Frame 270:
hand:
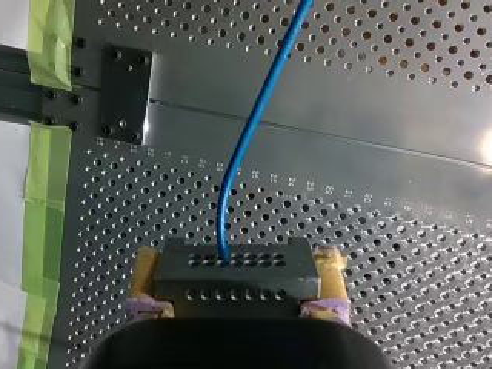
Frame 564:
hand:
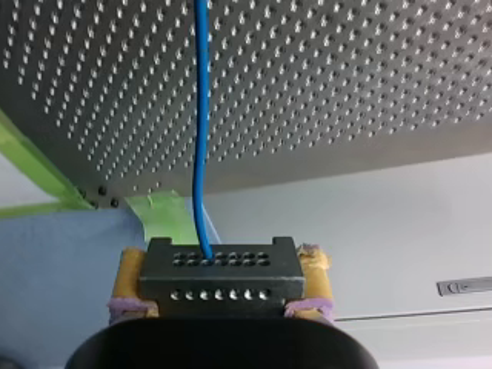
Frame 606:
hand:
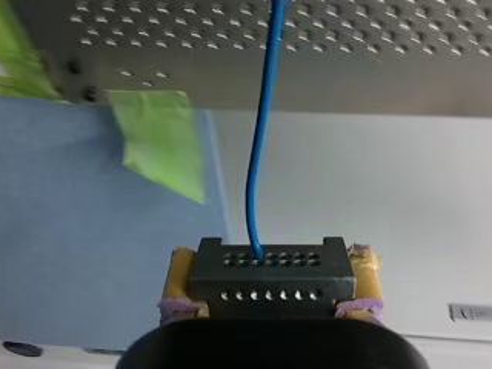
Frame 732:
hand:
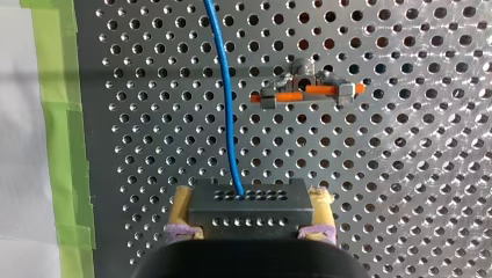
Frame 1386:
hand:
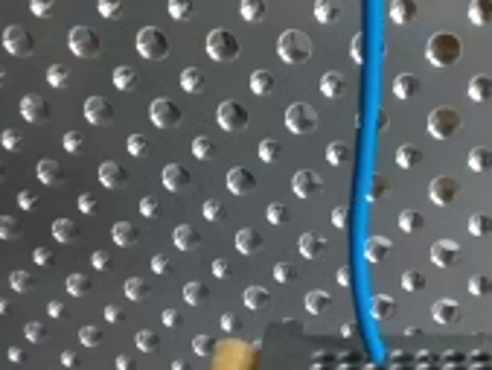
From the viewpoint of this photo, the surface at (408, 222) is 25 centimetres away.
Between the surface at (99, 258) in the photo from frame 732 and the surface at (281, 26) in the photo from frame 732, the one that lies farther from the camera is the surface at (99, 258) in the photo from frame 732.
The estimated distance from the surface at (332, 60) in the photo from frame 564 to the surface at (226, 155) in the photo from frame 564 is 15 centimetres.
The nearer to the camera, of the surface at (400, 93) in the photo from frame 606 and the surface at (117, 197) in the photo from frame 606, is the surface at (400, 93) in the photo from frame 606.
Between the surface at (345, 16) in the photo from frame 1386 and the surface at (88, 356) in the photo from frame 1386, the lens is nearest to the surface at (345, 16) in the photo from frame 1386.
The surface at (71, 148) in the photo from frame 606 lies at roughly 45 centimetres from the camera.
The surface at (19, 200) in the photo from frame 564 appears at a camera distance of 58 centimetres.
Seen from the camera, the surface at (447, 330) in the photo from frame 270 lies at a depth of 48 centimetres.
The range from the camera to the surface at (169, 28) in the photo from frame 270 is 46 centimetres.
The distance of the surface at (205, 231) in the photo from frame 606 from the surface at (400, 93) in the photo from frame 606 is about 25 centimetres.
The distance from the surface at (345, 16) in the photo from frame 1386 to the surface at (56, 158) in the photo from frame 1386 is 10 centimetres.
